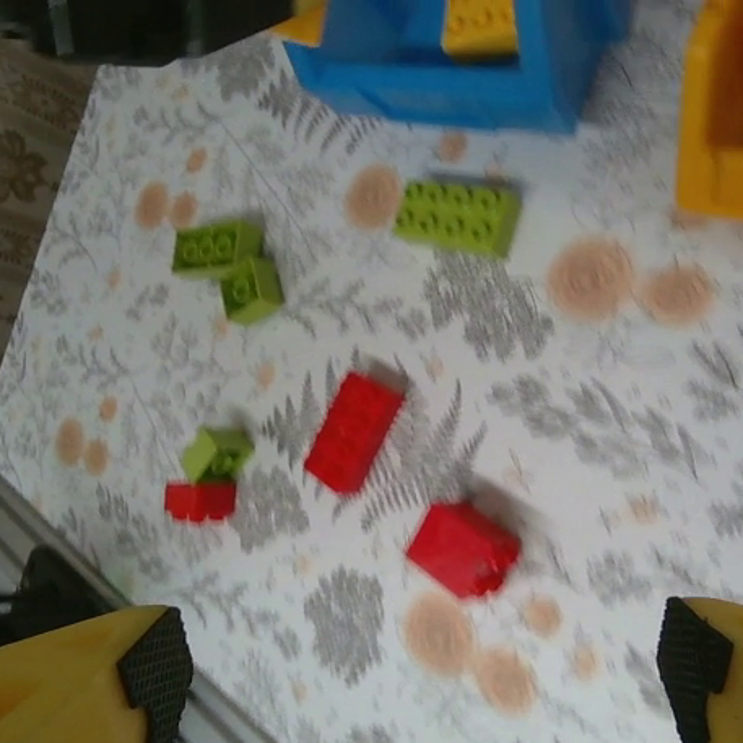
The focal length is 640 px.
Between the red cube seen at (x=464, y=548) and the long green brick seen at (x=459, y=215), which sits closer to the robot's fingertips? the red cube
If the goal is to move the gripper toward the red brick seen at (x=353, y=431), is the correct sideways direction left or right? left
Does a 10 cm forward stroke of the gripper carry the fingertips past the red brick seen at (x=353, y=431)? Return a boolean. false
